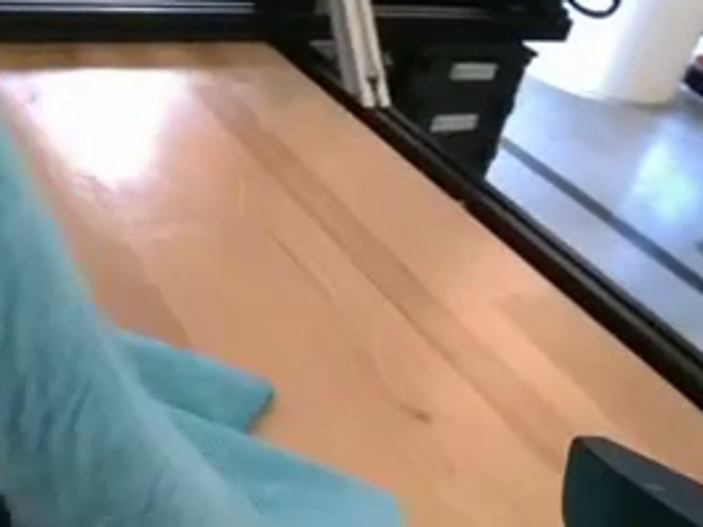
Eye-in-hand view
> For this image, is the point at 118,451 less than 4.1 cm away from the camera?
No.
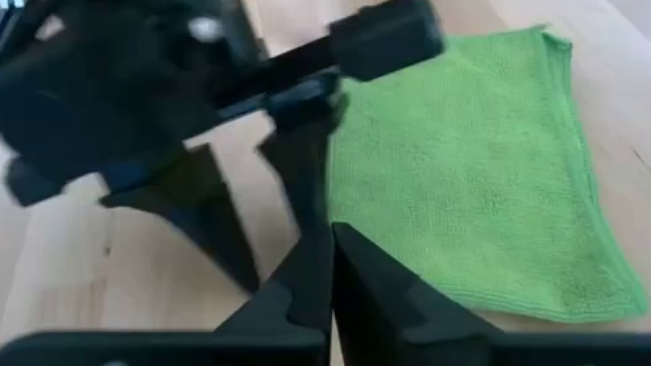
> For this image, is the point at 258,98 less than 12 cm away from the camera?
No.
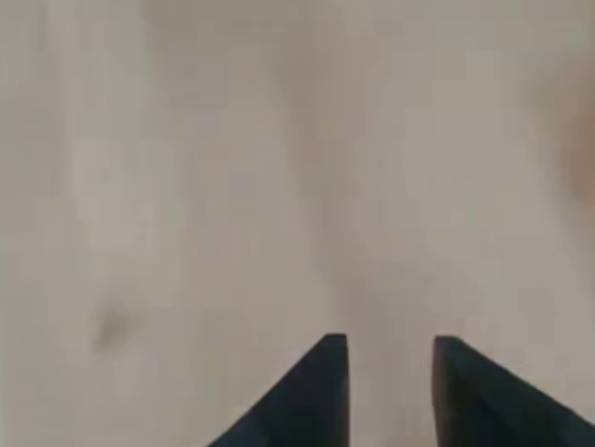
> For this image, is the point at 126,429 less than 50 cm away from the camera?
Yes.
